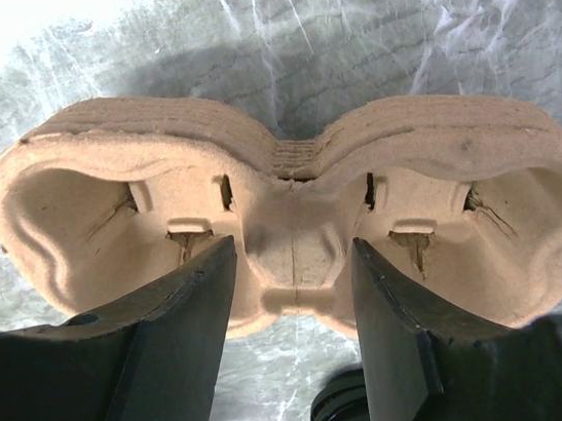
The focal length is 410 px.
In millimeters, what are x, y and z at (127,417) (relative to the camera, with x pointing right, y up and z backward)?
(-25, -34, -69)

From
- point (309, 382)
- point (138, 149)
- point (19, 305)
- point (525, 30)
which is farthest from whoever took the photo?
point (309, 382)

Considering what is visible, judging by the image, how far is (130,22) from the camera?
0.557 feet

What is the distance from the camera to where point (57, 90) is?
192mm

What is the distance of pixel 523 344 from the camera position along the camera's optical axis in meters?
0.036

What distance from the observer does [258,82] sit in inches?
7.13

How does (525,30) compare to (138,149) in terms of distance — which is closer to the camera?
(138,149)

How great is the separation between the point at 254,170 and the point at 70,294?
0.307 feet

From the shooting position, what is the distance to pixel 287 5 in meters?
0.161

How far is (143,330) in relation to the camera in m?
0.071

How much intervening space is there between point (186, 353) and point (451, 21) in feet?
0.516

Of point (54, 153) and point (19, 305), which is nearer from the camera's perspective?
point (54, 153)

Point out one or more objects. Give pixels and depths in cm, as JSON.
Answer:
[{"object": "tray", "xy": [293, 211], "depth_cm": 12.9}]

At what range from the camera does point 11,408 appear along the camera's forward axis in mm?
46

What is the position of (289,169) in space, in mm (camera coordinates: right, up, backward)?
(3, 13, -132)

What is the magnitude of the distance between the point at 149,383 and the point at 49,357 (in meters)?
0.029

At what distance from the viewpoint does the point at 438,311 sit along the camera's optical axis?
0.079 metres

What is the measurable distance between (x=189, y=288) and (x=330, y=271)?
6.0 centimetres
